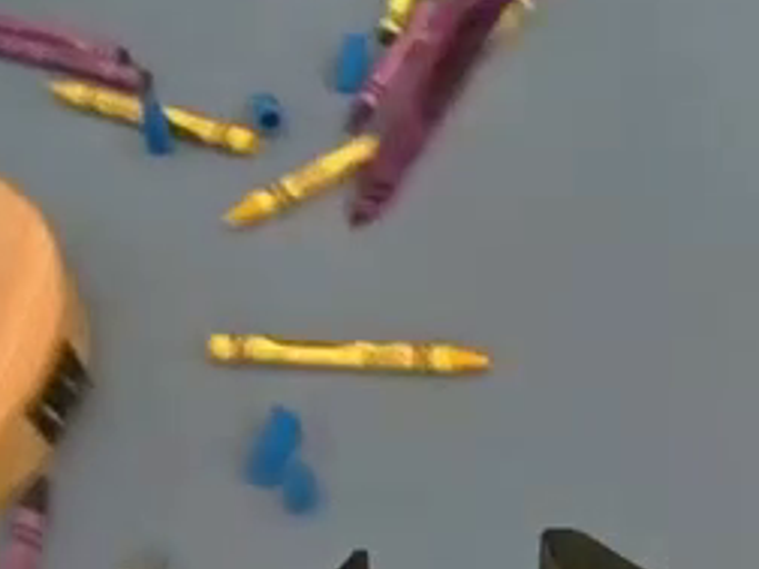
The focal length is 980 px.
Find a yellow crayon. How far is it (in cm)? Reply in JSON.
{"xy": [347, 356], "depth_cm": 32.4}
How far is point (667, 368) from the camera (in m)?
0.323
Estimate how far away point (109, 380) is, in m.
0.330
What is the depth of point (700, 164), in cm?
36.7
